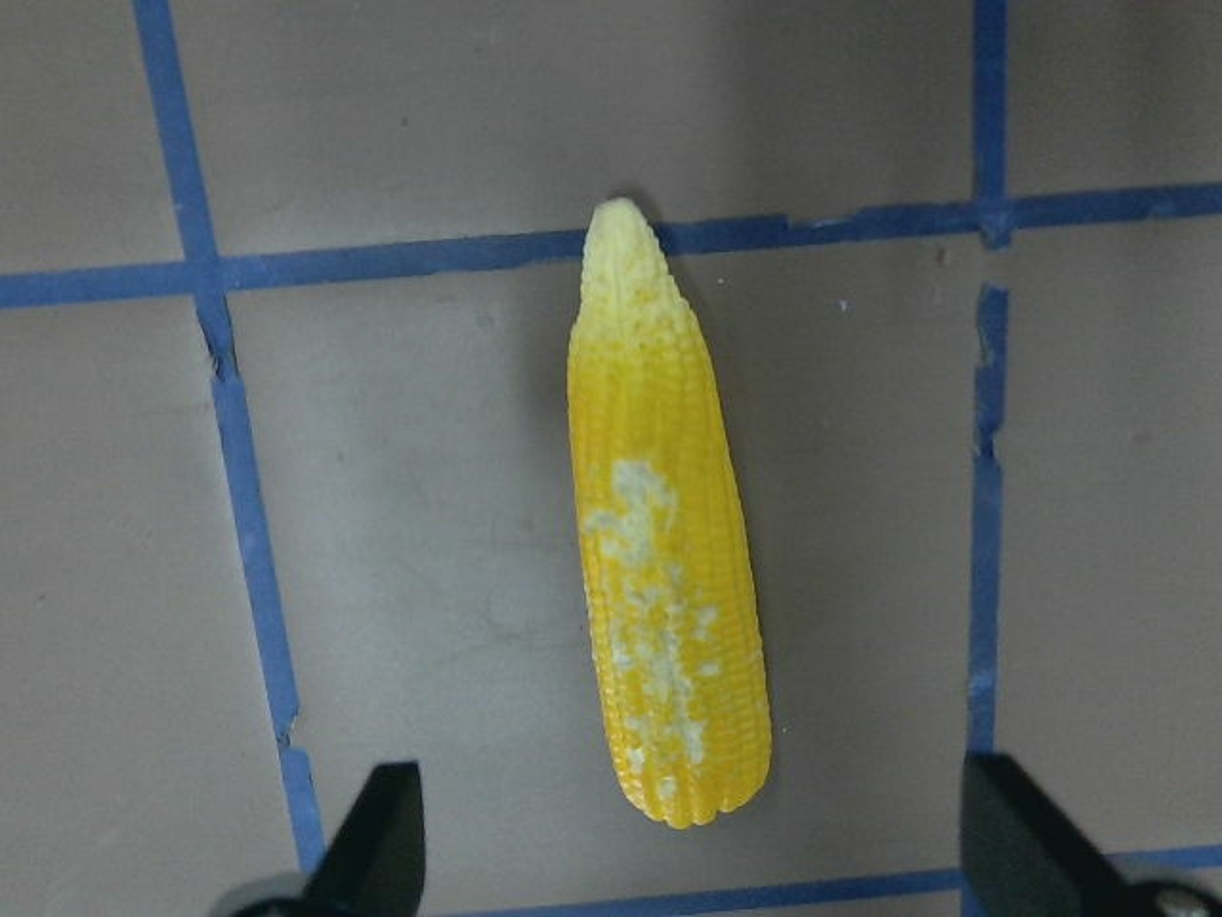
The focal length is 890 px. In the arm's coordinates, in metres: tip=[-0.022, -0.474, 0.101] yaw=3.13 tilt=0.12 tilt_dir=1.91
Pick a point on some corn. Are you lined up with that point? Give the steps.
Corn: at (659, 514)
Going straight down, the gripper lands at: (650, 598)
Offset right in the picture: about 0.003 m
Offset up in the picture: about 0.024 m
Picture right, in the arm's axes = (cos(yaw), sin(yaw)) = (cos(3.13), sin(3.13)) = (-1.000, 0.012)
Picture up, in the arm's axes = (-sin(yaw), cos(yaw)) = (-0.012, -1.000)
Move = offset right * picture right + offset up * picture up = 0.003 * (-1.000, 0.012) + 0.024 * (-0.012, -1.000) = (-0.003, -0.024) m
Target = tip + move = (-0.022, -0.474) + (-0.003, -0.024) = (-0.025, -0.498) m
Distance to move = sqrt((-0.003)^2 + (-0.024)^2) = 0.024 m
Lined up (within 0.02 m)? 0.024 >= 0.02, so no
